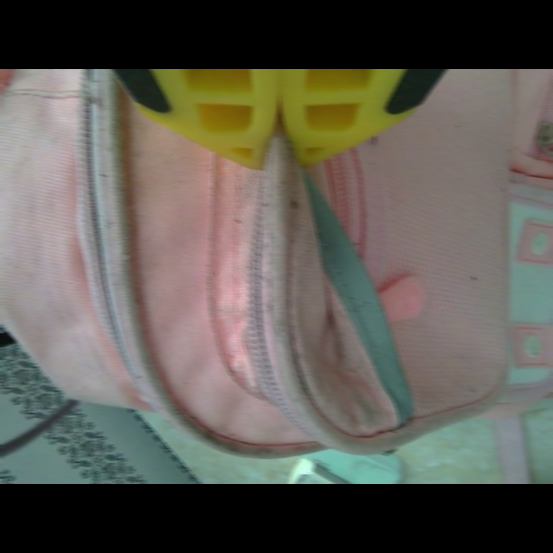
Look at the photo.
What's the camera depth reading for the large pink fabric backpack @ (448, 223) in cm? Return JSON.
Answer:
{"result_cm": 10.8}
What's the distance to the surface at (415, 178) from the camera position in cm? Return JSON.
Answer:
{"result_cm": 10.7}
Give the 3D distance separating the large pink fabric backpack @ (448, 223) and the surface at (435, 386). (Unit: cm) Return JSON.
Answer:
{"result_cm": 5.2}
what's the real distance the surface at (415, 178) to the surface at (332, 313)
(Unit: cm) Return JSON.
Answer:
{"result_cm": 5.2}
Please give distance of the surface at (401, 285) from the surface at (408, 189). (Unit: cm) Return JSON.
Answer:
{"result_cm": 3.0}
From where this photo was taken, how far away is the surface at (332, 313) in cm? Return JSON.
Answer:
{"result_cm": 9.1}
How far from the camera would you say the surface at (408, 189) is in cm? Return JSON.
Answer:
{"result_cm": 10.6}
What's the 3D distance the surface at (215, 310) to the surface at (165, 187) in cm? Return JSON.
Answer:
{"result_cm": 4.0}
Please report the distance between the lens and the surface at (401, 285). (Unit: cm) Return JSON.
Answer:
{"result_cm": 10.3}
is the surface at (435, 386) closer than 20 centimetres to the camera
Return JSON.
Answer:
{"result": true}
